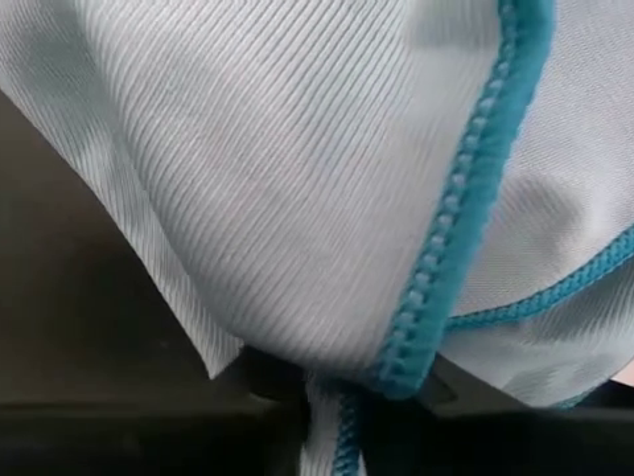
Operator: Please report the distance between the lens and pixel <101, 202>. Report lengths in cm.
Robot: 10.7 centimetres
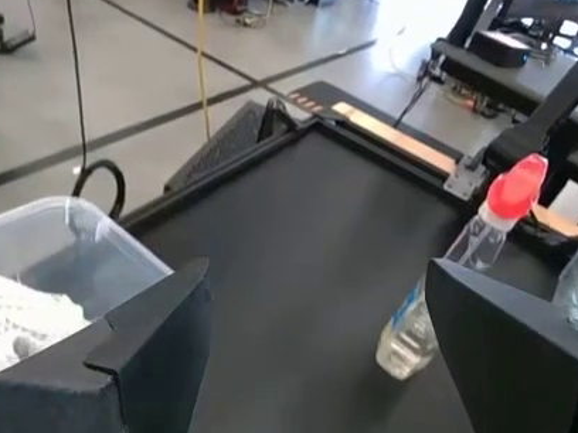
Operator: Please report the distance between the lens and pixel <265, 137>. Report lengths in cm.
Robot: 91.5 centimetres
